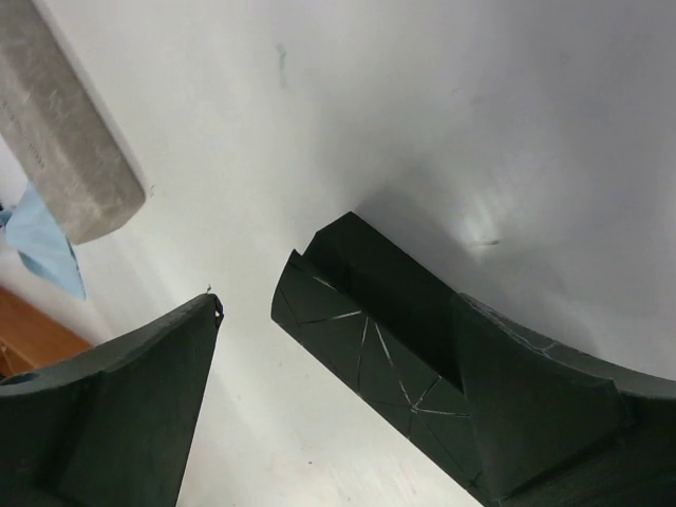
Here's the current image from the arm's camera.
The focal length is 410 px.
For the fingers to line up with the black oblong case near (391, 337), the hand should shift 2.0cm right.
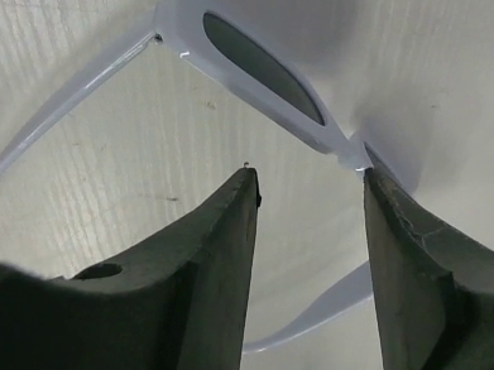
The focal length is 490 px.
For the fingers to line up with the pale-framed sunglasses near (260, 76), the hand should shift 1.4cm left.
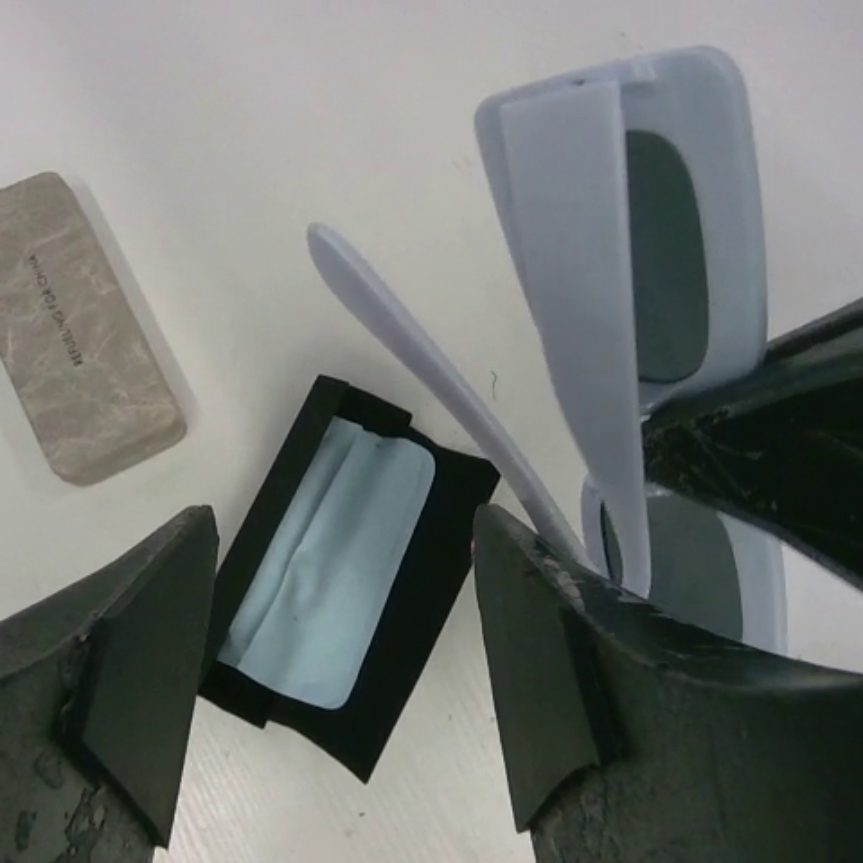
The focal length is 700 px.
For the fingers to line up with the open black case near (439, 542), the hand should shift 4.5cm right.
